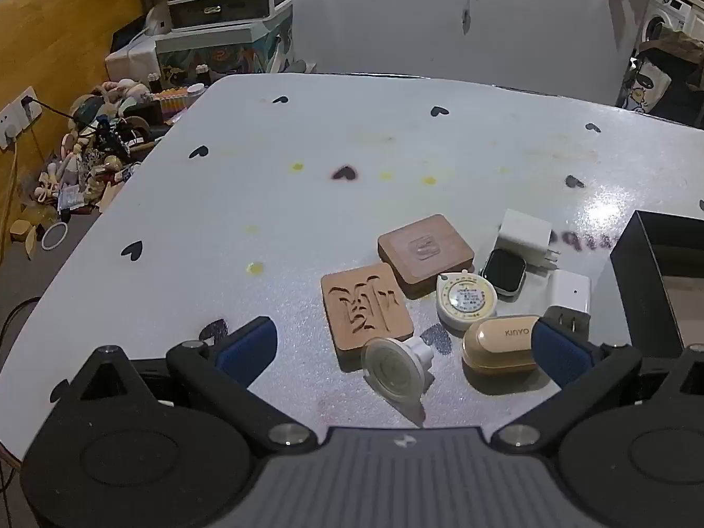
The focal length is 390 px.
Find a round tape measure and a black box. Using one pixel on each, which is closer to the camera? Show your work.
Round tape measure: at (467, 297), depth ≈ 32.1 cm
Black box: at (679, 269), depth ≈ 36.4 cm
Compare the depths: 32.1 < 36.4
Answer: round tape measure
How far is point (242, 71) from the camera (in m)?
0.901
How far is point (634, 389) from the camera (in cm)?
8.0
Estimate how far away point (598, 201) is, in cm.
44.1
